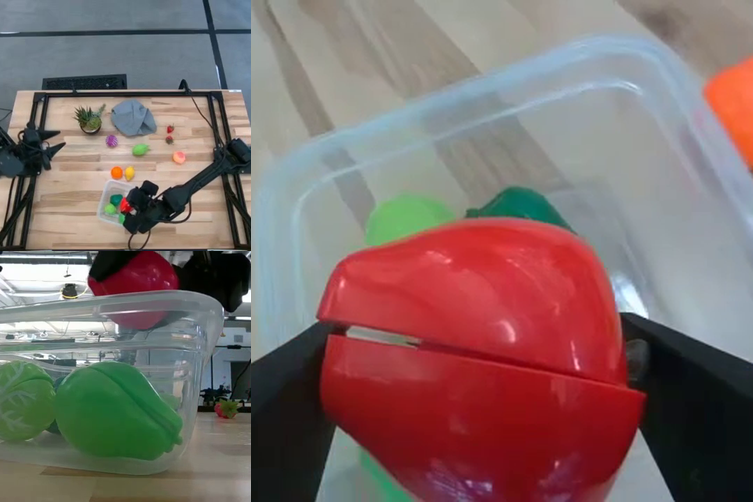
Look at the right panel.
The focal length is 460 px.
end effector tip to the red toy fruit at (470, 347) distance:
1.4 in.
